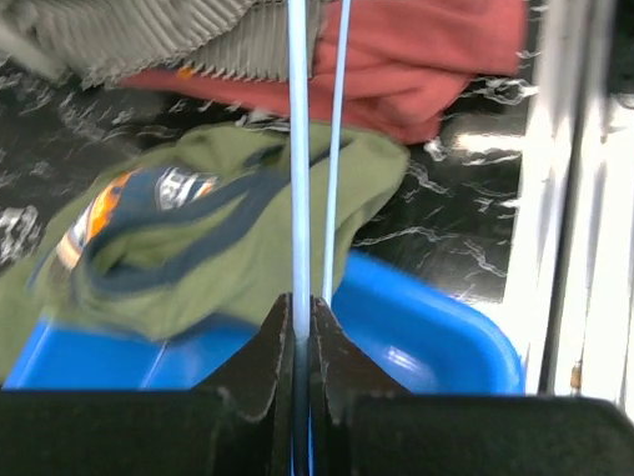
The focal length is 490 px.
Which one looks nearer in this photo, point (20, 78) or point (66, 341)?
point (66, 341)

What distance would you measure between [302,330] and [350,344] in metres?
0.014

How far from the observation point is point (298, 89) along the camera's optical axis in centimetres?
11.9

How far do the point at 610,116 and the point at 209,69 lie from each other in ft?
1.147

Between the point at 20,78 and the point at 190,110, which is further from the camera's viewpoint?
the point at 20,78

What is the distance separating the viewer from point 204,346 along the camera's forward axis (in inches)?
17.38

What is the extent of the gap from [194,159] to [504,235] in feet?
0.934

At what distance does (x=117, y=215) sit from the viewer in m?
0.344

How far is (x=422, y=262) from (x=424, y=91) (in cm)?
14.4

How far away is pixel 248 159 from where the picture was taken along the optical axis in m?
0.450

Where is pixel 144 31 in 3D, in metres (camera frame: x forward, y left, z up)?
(0.365, 0.130, 0.155)

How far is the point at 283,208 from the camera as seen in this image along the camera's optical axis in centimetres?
29.5

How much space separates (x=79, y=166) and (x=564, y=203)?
488mm

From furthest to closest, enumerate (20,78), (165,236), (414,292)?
(20,78)
(165,236)
(414,292)

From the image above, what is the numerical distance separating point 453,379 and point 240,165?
257 millimetres

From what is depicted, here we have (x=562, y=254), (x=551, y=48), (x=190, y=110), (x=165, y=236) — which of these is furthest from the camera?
(x=190, y=110)

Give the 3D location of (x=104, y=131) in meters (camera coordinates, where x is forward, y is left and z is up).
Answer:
(0.535, 0.236, 0.118)

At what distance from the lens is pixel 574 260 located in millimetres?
389

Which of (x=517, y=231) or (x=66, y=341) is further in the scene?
(x=517, y=231)

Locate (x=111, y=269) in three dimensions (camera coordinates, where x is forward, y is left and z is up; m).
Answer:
(0.328, 0.139, -0.021)

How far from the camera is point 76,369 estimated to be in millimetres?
373

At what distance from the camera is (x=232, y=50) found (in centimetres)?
42.7

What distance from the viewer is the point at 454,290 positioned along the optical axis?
1.329 ft
